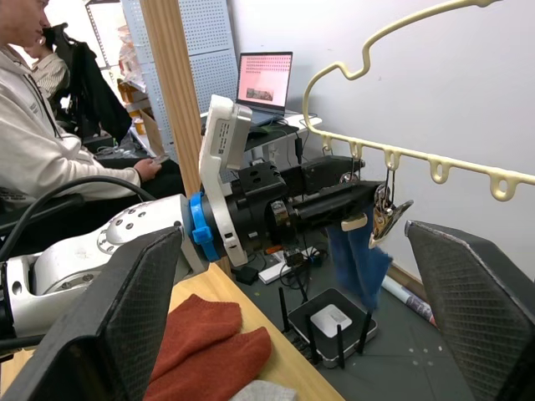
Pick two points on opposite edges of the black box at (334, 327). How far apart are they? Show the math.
True span ≈ 21.7 cm
Edges: (311, 300), (354, 350)
Apparent span = √((354 − 311)² + (350 − 300)²) = 66 px
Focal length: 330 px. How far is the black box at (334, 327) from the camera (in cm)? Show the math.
Depth = focal length × true span / apparent span = 330 × 21.7 / 66 = 108.5 cm
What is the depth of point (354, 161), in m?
0.250
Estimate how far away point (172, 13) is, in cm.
41.2
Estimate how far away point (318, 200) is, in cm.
22.2
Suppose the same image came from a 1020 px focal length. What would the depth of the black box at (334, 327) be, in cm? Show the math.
Depth = focal length × true span / apparent span = 1020 × 21.7 / 66 = 335.4 cm
